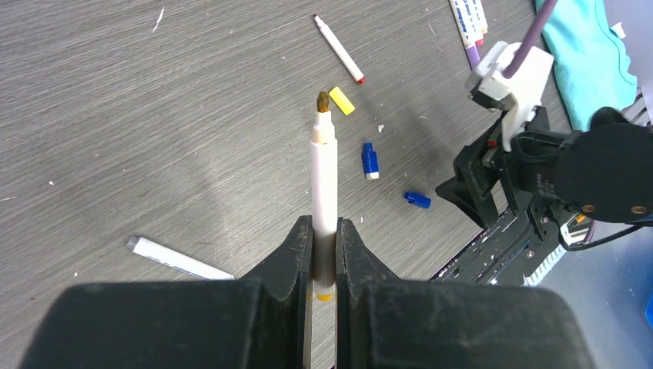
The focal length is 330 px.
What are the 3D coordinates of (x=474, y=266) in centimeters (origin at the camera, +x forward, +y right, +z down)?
(43.7, 19.6, 10.5)

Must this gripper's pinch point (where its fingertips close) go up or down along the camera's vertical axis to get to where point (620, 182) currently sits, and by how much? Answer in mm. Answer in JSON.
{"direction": "up", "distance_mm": 20}

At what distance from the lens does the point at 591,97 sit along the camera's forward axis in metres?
0.524

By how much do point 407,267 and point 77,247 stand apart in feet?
1.062

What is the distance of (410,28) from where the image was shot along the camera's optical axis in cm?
40.0

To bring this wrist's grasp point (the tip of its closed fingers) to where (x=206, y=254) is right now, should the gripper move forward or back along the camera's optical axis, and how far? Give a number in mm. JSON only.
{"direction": "forward", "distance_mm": 148}

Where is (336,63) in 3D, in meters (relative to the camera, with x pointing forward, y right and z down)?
(0.357, 0.011, -0.133)

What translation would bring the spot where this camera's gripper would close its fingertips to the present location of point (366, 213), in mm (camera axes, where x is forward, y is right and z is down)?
(219, 46, 12)

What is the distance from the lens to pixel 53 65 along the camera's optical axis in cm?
25.3

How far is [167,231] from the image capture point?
28.4cm

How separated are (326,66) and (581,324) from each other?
572 millimetres

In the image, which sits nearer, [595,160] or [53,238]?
[595,160]

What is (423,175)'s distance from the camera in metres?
0.404

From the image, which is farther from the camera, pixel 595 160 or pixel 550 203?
pixel 550 203

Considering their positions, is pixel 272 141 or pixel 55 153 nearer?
pixel 55 153

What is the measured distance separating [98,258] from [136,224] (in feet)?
0.122

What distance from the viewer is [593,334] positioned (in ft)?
1.793

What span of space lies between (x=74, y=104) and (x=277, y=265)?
0.265 m

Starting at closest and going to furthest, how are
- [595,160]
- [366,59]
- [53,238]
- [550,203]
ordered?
[595,160] → [53,238] → [366,59] → [550,203]

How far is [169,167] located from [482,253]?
393 millimetres

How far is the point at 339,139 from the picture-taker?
0.356 meters

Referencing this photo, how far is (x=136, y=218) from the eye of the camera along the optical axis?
0.275 metres

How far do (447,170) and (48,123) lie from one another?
0.403 metres

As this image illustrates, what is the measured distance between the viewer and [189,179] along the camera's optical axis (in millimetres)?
293

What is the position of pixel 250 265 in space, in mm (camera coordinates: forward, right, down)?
(314, -71, 75)

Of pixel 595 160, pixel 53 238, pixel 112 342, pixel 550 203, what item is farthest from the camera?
pixel 550 203

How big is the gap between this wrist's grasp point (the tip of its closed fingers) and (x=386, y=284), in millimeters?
116
